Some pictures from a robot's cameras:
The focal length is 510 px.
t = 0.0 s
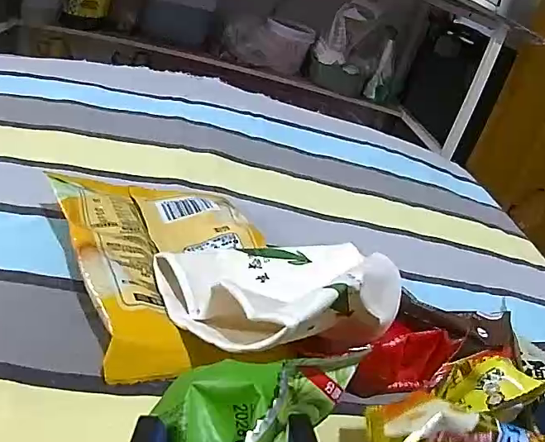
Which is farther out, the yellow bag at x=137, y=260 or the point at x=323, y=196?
point at x=323, y=196
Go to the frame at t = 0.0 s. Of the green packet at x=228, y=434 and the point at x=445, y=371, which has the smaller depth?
green packet at x=228, y=434
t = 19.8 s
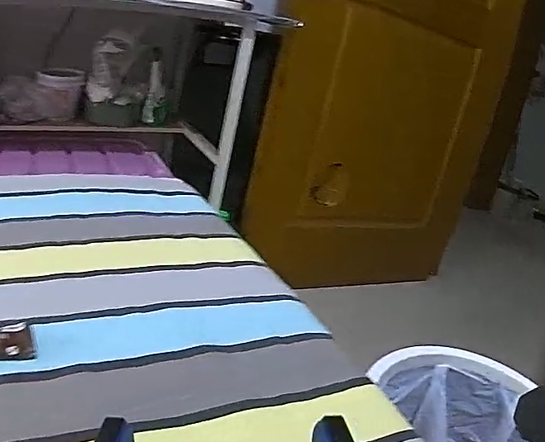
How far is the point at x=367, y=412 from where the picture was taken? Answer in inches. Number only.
11.7
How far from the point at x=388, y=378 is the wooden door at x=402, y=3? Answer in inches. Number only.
41.9
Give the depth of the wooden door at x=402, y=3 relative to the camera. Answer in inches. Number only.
47.1
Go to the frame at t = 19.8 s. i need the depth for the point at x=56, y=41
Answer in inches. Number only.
47.7
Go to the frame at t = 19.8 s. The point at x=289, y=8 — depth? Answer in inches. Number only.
43.2
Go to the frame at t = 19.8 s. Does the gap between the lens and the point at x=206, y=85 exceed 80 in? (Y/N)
N
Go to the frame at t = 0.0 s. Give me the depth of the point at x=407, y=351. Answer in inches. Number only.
8.2
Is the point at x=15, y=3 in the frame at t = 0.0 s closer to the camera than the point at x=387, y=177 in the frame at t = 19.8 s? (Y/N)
Y
